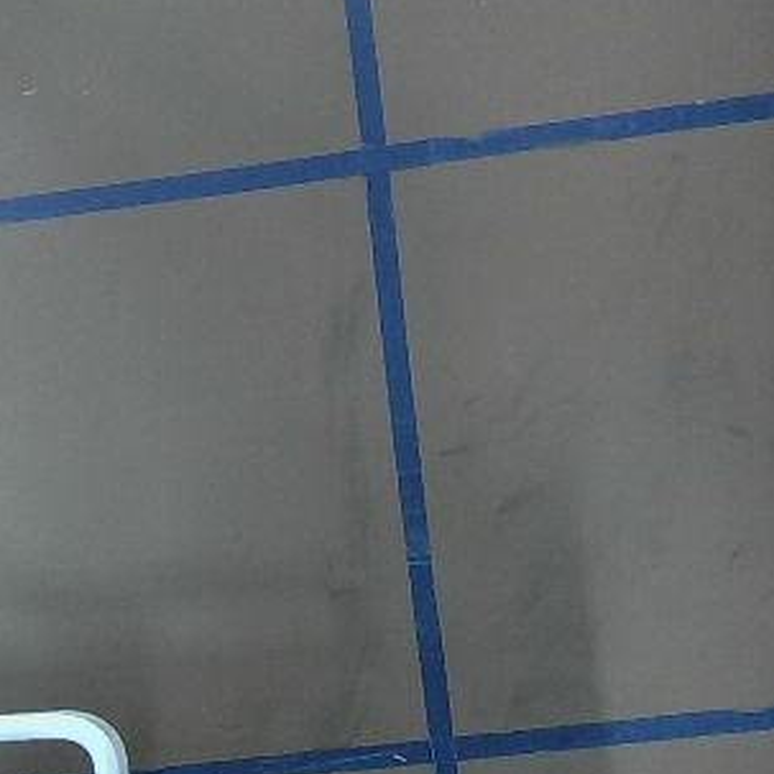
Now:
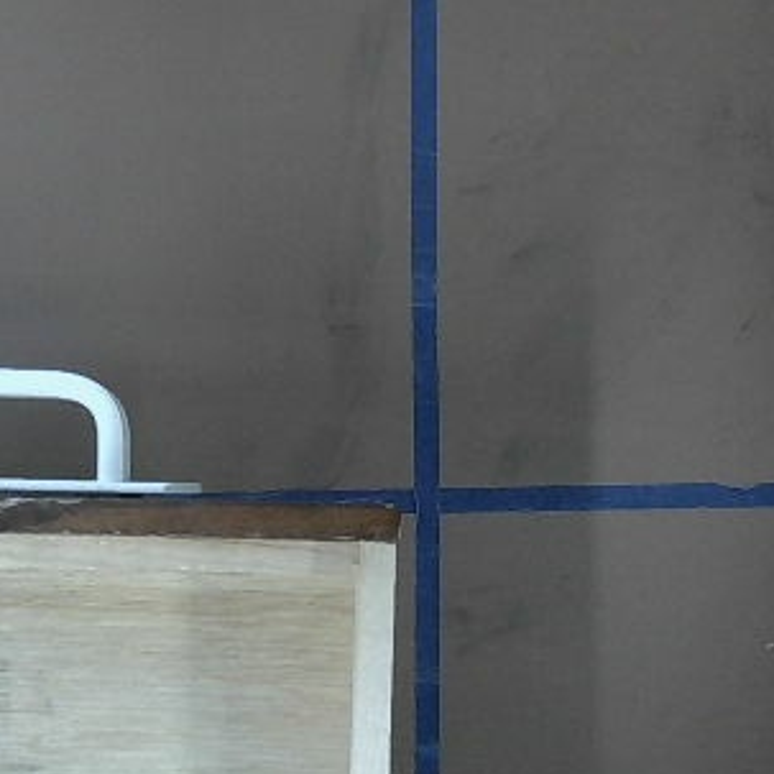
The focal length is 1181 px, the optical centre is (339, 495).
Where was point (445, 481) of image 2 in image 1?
[459, 729]
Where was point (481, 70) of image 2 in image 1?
[449, 340]
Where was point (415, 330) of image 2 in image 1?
[413, 587]
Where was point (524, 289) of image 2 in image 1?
[515, 539]
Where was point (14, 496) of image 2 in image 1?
out of view
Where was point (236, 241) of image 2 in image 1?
[235, 520]
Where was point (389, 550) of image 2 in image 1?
out of view
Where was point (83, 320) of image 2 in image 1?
[98, 607]
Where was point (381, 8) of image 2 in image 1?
[350, 295]
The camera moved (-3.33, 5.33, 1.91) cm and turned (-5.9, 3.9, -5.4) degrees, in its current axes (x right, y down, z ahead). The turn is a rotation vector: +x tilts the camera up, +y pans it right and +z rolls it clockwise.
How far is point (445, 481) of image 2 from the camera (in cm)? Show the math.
In image 1: (459, 729)
Lens distortion: small
Without the rotation = (459, 729) rotated by (5.9, -3.9, 5.4) degrees = (361, 610)
Disparity in y = 610 − 481 = 129 px
Pixels from centre = 610 − 495 = 115 px
Depth = (focal length × move down − pixels from centre × move ahead) / disparity = (1181 × 5.33 − 115 × 1.91) / 129 = (6294.73 − 219.65) / 129 = 6075.08 / 129 = 47.1 cm
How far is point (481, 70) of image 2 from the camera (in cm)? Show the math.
In image 1: (449, 340)
Lens distortion: small
Without the rotation = (449, 340) rotated by (5.9, -3.9, 5.4) degrees = (390, 223)
Disparity in y = 223 − 70 = 153 px
Pixels from centre = 223 − 495 = -272 px
Depth = (focal length × move down − pixels from centre × move ahead) / disparity = (1181 × 5.33 − (-272) × 1.91) / 153 = (6294.73 − (-519.52)) / 153 = 6814.25 / 153 = 44.5 cm
